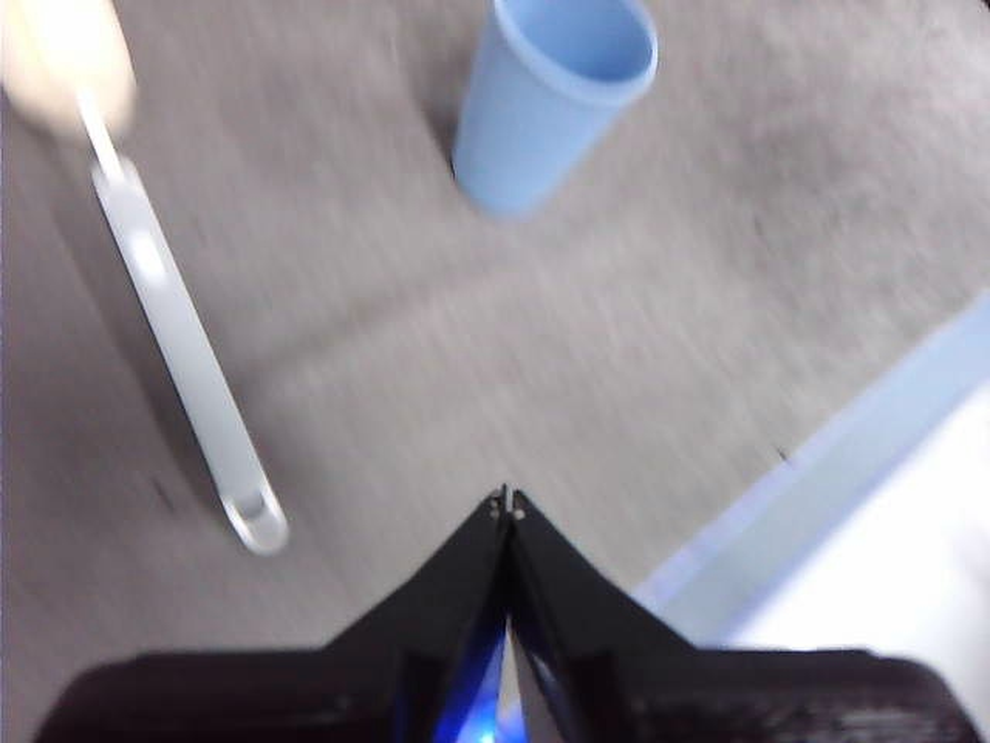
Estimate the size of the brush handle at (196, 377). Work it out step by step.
Actual span ~ 17.6 cm
Edges: (111, 177), (272, 553)
Span in pixels = sqrt((272 - 111)**2 + (553 - 177)**2) = 409 px
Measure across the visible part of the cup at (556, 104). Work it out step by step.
Actual span ~ 7.3 cm
Edges: (470, 83), (614, 119)
Span in pixels = sqrt((614 - 470)**2 + (119 - 83)**2) = 148 px
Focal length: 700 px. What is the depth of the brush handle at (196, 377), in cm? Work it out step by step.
Distance from the camera = focal length * actual span / span in pixels = 700 * 17.6 / 409 = 30.1 cm
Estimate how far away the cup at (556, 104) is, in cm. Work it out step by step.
Distance from the camera = focal length * actual span / span in pixels = 700 * 7.3 / 148 = 34.5 cm
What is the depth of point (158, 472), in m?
0.284
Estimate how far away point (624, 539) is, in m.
0.345
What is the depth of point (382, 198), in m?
0.380
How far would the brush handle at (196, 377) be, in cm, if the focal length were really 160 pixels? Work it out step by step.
Distance from the camera = focal length * actual span / span in pixels = 160 * 17.6 / 409 = 6.9 cm
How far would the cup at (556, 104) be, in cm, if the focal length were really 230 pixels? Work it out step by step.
Distance from the camera = focal length * actual span / span in pixels = 230 * 7.3 / 148 = 11.3 cm
